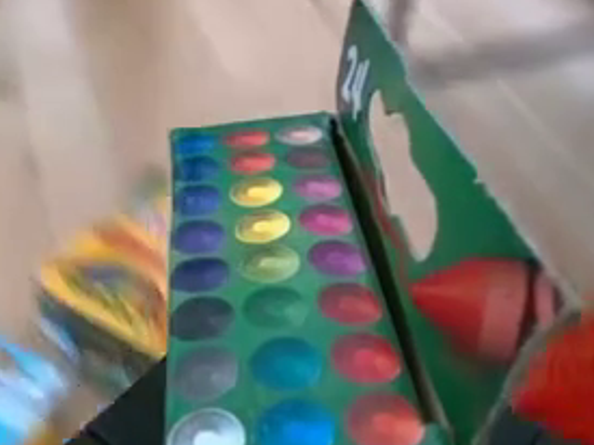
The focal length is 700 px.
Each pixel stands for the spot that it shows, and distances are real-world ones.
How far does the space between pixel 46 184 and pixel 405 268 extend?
366 millimetres

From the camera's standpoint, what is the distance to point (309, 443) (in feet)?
0.218

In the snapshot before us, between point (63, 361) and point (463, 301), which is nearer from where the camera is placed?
point (463, 301)

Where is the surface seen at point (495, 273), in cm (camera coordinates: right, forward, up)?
(1.8, 6.5, -0.5)

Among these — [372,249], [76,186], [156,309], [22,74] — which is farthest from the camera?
[22,74]

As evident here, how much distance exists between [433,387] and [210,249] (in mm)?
36

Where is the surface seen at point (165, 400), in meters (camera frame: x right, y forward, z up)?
(-0.015, 0.076, -0.020)

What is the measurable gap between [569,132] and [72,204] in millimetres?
327

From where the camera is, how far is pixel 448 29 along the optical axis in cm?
56.4

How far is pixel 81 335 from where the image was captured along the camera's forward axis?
323 millimetres

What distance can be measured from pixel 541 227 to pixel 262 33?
0.253 meters

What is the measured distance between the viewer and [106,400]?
316 mm

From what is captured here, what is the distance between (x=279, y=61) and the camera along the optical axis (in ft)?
1.696

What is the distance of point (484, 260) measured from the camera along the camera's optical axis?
0.220ft

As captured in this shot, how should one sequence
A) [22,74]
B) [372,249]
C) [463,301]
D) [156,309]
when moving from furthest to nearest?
[22,74] > [156,309] > [372,249] > [463,301]

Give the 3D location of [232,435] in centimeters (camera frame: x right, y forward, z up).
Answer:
(-0.6, 6.7, -2.1)

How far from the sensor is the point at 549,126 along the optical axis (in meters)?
0.490

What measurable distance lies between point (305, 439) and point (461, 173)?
1.20 inches

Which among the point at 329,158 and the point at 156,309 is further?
the point at 156,309

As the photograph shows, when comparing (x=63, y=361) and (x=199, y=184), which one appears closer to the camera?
(x=199, y=184)

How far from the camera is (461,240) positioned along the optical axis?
0.233 ft

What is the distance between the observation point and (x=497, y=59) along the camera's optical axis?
54.0cm
